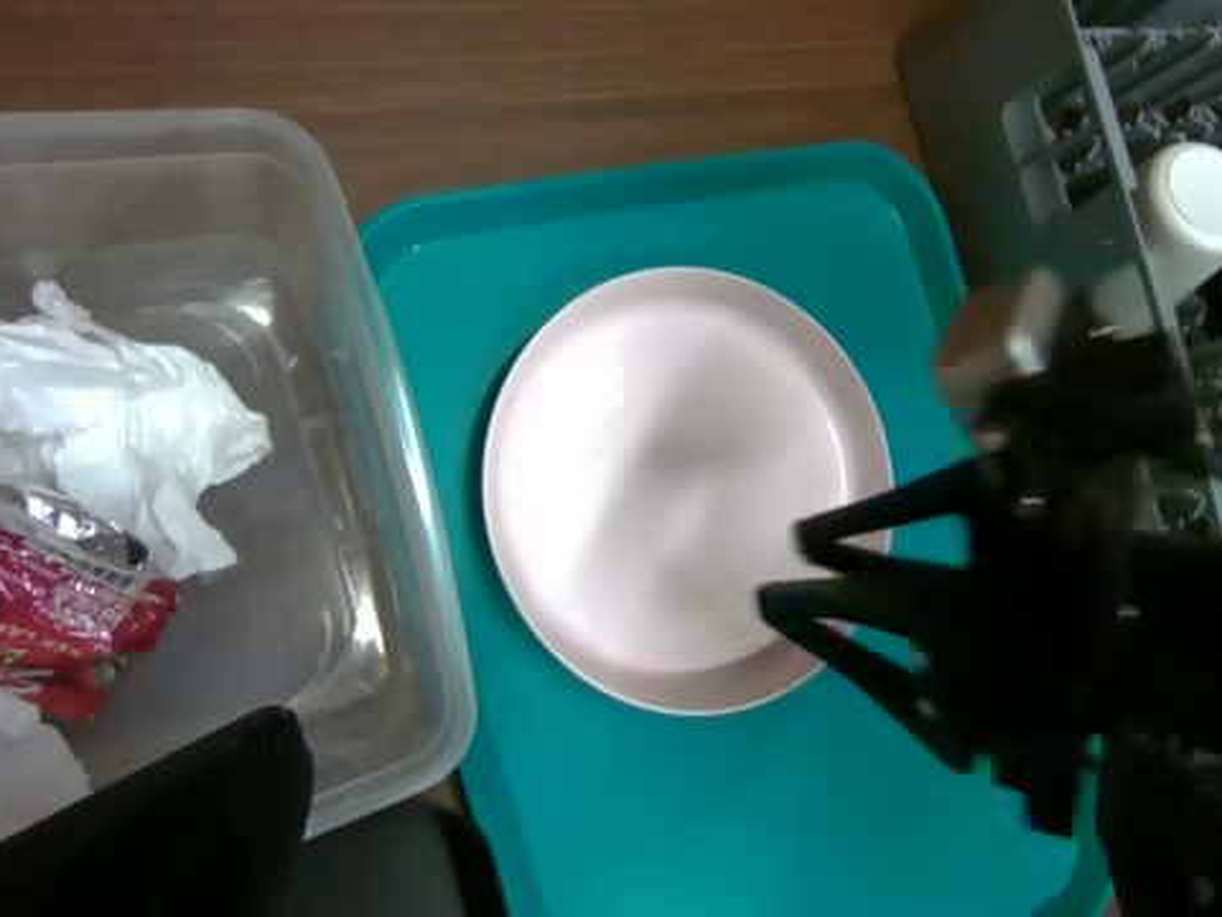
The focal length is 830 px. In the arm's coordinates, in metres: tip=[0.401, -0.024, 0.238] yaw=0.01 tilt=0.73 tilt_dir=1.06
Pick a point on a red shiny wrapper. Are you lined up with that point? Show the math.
Red shiny wrapper: pixel (19, 599)
Spot straight below the gripper: (485, 660)
Error right in the picture ~ -0.121 m
Error up in the picture ~ 0.014 m
Picture right, in the arm's axes = (cos(yaw), sin(yaw)) = (cos(0.01), sin(0.01)) = (1.000, 0.010)
Picture up, in the arm's axes = (-sin(yaw), cos(yaw)) = (-0.010, 1.000)
Move = error right * picture right + error up * picture up = -0.121 * (1.000, 0.010) + 0.014 * (-0.010, 1.000) = (-0.121, 0.013) m
New position = tip + move = (0.401, -0.024) + (-0.121, 0.013) = (0.280, -0.011) m
Length of the move = sqrt((-0.121)**2 + 0.013**2) = 0.122 m
Lined up (within 0.02 m)? 0.122 >= 0.02, so no
